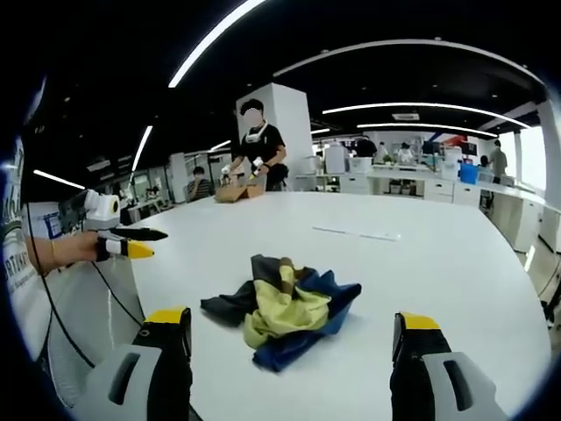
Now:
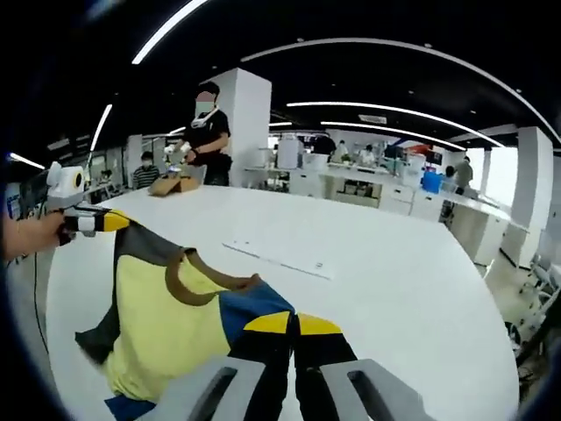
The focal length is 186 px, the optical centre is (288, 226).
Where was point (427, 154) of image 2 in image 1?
[462, 146]
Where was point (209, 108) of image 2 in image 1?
[258, 123]
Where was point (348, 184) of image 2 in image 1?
[392, 184]
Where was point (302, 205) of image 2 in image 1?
[362, 200]
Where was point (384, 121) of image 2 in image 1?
[417, 117]
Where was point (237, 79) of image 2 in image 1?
[274, 93]
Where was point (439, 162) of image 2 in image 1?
[475, 153]
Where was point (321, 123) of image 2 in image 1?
[357, 126]
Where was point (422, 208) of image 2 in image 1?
[462, 199]
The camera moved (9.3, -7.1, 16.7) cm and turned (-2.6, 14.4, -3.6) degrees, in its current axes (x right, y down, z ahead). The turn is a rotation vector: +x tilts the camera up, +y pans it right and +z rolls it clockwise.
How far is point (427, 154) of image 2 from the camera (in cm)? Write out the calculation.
Same point in image 1: (462, 146)
Lens distortion: too large to triangulate
Depth by eye: about 363.1 cm
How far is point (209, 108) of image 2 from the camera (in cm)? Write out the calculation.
Same point in image 1: (258, 123)
Lens distortion: too large to triangulate
Depth by eye: about 123.3 cm
